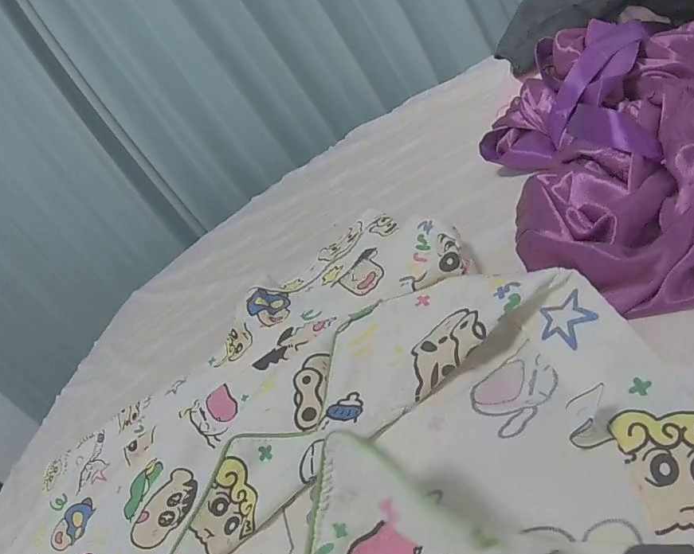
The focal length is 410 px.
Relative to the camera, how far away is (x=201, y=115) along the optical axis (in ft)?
4.685

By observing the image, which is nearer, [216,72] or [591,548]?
[591,548]

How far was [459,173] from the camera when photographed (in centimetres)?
38.0

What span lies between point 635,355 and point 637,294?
0.103 feet

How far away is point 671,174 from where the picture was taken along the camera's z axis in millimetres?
155

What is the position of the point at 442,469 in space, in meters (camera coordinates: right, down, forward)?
(0.032, 0.065, 0.127)

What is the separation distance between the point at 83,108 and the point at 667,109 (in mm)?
1757

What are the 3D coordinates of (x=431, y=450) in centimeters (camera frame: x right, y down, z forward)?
(2.9, 6.1, 13.5)

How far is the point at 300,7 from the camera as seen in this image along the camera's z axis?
1.289m

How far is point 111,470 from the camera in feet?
1.053

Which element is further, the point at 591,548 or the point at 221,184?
the point at 221,184

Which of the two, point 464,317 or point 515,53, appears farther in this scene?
point 515,53

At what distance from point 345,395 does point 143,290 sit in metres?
1.235

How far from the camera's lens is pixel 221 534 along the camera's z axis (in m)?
0.165

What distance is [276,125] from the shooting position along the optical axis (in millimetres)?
1441

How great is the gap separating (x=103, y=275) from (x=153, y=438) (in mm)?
1626

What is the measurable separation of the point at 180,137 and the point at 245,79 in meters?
0.303

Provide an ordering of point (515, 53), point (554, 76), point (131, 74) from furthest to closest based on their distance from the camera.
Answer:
point (131, 74) > point (515, 53) > point (554, 76)

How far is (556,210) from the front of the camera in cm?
17.6

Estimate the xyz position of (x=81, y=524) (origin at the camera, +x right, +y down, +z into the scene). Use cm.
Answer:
(-23.6, 19.4, 28.4)

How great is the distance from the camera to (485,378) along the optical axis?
0.148 meters

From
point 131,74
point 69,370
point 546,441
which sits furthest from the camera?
point 69,370

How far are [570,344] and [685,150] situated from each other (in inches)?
4.56
